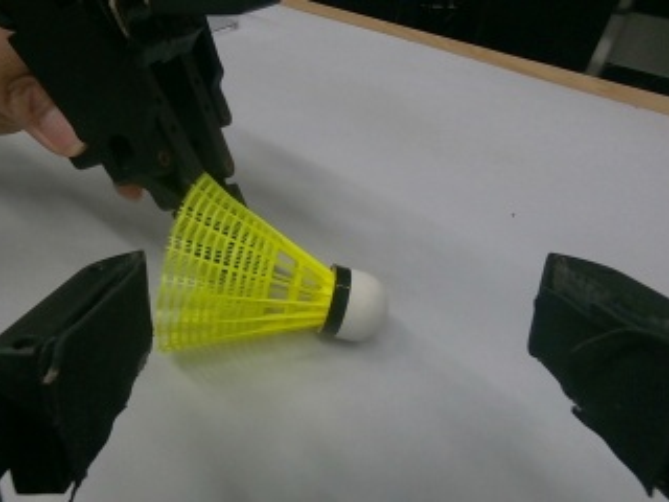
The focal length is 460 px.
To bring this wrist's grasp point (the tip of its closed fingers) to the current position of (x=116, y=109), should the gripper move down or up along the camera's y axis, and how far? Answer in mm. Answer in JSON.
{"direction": "up", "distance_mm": 56}

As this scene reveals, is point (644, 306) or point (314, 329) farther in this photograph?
point (314, 329)

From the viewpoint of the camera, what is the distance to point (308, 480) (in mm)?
143

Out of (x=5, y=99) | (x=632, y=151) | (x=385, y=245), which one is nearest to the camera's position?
(x=5, y=99)

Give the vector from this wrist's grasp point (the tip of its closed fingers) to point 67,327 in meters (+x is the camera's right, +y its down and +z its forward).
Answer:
(-0.038, 0.003, -0.049)

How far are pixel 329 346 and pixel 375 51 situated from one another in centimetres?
32.5

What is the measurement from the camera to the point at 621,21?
148.4 centimetres

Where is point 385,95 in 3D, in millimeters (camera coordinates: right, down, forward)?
(39, -119, 352)

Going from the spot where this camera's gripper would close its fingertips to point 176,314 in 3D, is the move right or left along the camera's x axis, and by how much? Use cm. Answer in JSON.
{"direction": "left", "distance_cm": 5.2}

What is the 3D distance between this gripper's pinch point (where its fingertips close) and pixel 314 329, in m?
0.078

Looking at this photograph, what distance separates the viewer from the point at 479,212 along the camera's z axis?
10.01 inches

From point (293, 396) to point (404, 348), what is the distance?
0.161 ft

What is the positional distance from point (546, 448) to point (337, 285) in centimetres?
8.9

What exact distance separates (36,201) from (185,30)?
0.464 ft

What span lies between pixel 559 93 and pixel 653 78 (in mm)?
1433

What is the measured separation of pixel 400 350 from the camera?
0.602 feet

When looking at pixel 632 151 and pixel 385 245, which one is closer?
pixel 385 245

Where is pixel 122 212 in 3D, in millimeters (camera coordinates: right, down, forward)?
(-112, -20, 231)

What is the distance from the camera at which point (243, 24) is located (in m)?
0.452

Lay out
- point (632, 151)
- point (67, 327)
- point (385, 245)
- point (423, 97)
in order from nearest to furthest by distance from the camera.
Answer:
point (67, 327) → point (385, 245) → point (632, 151) → point (423, 97)

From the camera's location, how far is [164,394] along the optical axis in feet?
0.522

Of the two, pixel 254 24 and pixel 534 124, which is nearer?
pixel 534 124

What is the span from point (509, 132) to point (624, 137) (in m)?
0.078

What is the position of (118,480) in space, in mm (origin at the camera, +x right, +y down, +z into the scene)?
(-68, 72, 136)

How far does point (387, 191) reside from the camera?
0.860ft

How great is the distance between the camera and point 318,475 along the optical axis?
144 mm

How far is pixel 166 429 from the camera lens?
0.491 feet
